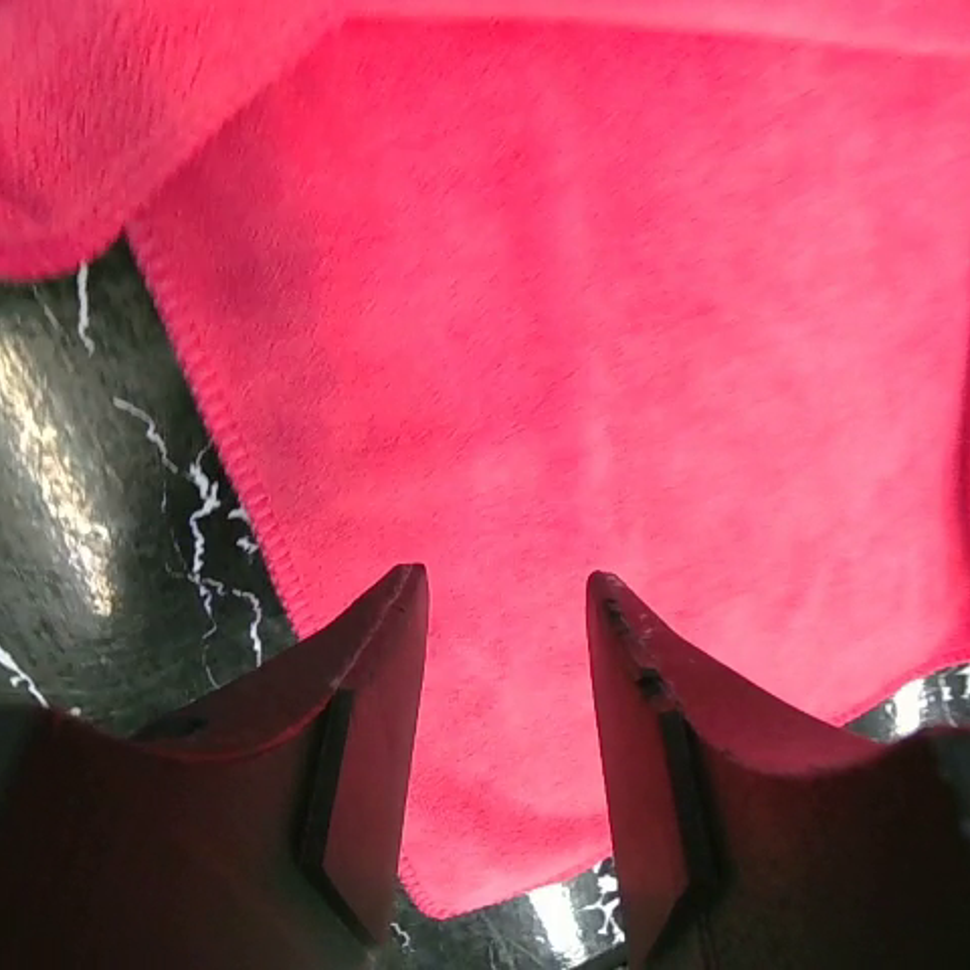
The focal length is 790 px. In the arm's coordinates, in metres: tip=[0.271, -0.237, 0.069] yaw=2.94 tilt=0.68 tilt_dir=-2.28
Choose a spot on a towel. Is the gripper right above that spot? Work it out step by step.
Towel: at (663, 294)
Going straight down, the gripper lands at: (432, 516)
Gap right in the picture ≈ 0.060 m
Gap up in the picture ≈ 0.053 m
Picture right, in the arm's axes = (cos(yaw), sin(yaw)) = (cos(2.94), sin(2.94)) = (-0.980, 0.200)
Picture up, in the arm's axes = (-sin(yaw), cos(yaw)) = (-0.200, -0.980)
Move = gap right * picture right + gap up * picture up = 0.060 * (-0.980, 0.200) + 0.053 * (-0.200, -0.980) = (-0.069, -0.040) m
New position = tip + move = (0.271, -0.237) + (-0.069, -0.040) = (0.202, -0.277) m
Distance to move = sqrt((-0.069)^2 + (-0.040)^2) = 0.080 m
Lined up (within 0.02 m)? 0.080 >= 0.02, so no
